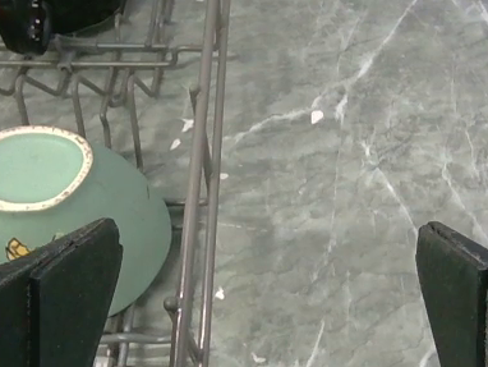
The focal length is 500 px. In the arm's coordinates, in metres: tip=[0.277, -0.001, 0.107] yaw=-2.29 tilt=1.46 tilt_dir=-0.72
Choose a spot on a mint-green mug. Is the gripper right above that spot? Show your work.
Mint-green mug: pixel (35, 183)
Spot straight below the gripper: (275, 327)
Error right in the image: about -0.093 m
Error up in the image: about 0.034 m
Image right, in the arm's axes = (cos(yaw), sin(yaw)) = (cos(-2.29), sin(-2.29)) = (-0.659, -0.752)
Image up, in the arm's axes = (-sin(yaw), cos(yaw)) = (0.752, -0.659)
Move = error right * image right + error up * image up = -0.093 * (-0.659, -0.752) + 0.034 * (0.752, -0.659) = (0.087, 0.048) m
Goal = tip + move = (0.277, -0.001) + (0.087, 0.048) = (0.364, 0.047) m
Length of the move = sqrt(0.087^2 + 0.048^2) = 0.099 m
Lined up (within 0.02 m)? 0.099 >= 0.02, so no
